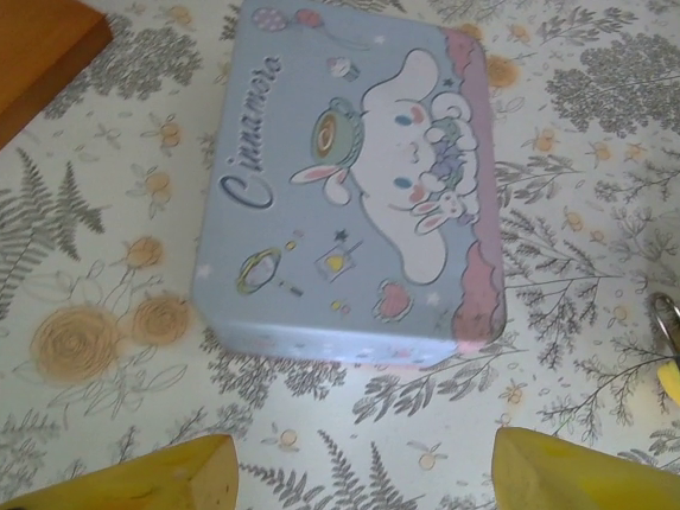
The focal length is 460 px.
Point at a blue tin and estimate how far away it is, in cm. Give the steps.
Location: (353, 190)
Edge pixels: (213, 170), (497, 200)
Size in pixels = √((497 − 213)² + (200 − 170)²) = 286 px
True size ≈ 12.7 cm
Distance from the camera = focal length × true size / size in pixels = 460 × 12.7 / 286 = 20.4 cm
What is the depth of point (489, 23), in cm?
36.3
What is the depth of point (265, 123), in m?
0.204
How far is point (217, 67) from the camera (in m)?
0.301
